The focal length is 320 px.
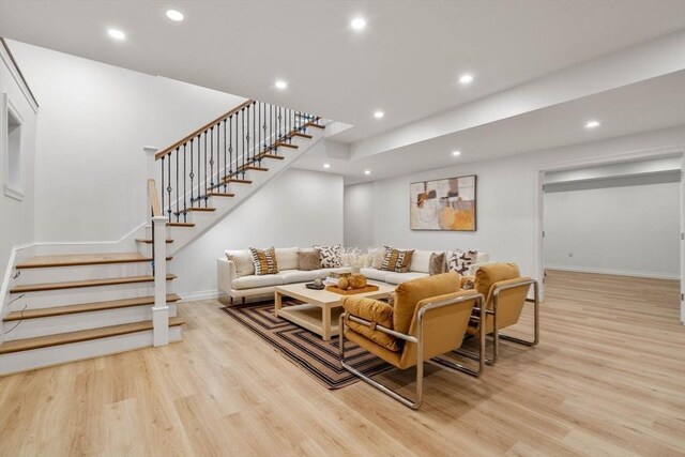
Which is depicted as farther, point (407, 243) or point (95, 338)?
point (407, 243)

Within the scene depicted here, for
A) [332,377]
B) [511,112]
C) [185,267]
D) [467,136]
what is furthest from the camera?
[185,267]

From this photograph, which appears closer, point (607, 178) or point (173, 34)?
point (173, 34)

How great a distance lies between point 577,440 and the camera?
1901 mm

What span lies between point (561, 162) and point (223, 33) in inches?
204

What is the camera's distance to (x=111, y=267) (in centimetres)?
363

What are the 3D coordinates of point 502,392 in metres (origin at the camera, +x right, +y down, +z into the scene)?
(1.24, 1.27, 2.45)

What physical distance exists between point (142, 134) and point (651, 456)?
6588 mm

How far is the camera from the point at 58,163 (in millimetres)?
4461

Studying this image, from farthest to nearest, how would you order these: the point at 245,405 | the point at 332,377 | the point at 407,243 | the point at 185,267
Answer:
1. the point at 407,243
2. the point at 185,267
3. the point at 332,377
4. the point at 245,405

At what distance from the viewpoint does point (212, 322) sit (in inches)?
166

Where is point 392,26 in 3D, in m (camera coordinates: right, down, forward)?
(0.40, -1.62, 2.54)

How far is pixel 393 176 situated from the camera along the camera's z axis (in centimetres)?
785

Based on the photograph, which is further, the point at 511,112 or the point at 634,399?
the point at 511,112

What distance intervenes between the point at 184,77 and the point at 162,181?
1.95 m

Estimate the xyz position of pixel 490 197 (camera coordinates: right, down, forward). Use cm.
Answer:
(281, -59, 601)

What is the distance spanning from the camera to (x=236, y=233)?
19.9ft

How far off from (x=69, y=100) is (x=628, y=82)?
6727 mm

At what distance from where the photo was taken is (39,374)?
8.96 feet

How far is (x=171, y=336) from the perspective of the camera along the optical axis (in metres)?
3.47

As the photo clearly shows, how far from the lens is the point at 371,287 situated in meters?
4.21

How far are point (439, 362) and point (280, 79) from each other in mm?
3322

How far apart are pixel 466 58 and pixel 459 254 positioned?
304 centimetres
